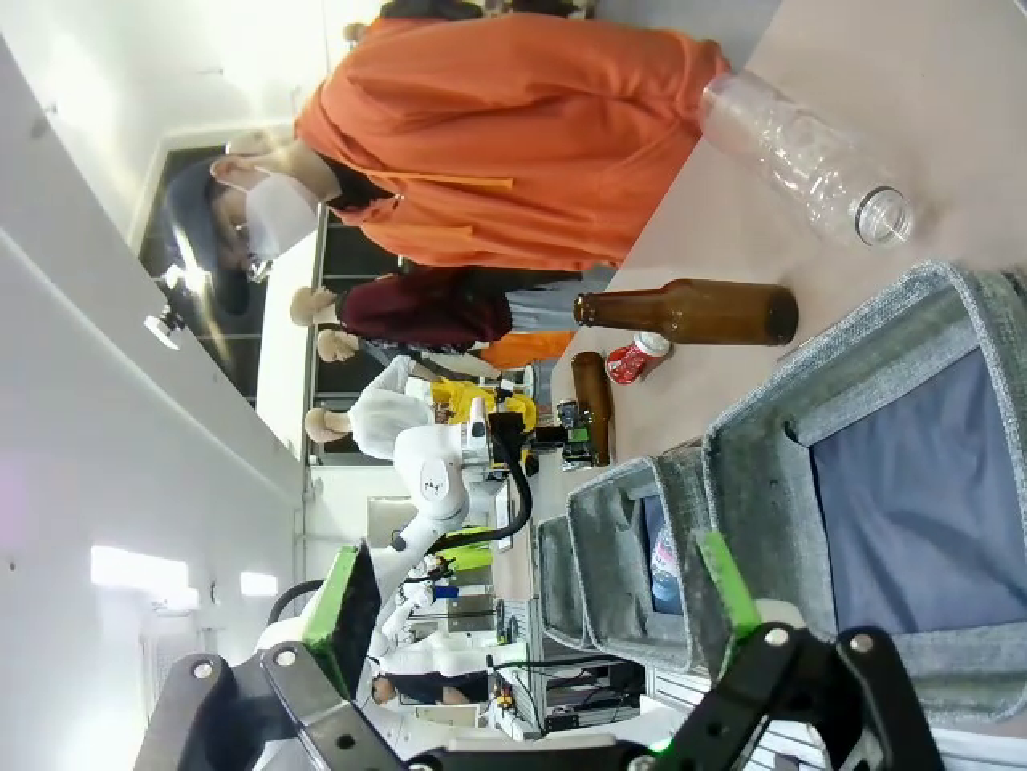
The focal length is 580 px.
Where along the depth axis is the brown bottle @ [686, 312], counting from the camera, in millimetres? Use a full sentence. From the lens, the brown bottle @ [686, 312] is about 441 millimetres away.
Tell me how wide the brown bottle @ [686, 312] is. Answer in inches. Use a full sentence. The brown bottle @ [686, 312] is roughly 2 inches across.
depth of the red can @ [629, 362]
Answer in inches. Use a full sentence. The estimated depth of the red can @ [629, 362] from the camera is 30 inches.
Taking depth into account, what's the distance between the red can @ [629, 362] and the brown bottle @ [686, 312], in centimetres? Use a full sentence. Measured point to point, the red can @ [629, 362] and the brown bottle @ [686, 312] are 32 centimetres apart.
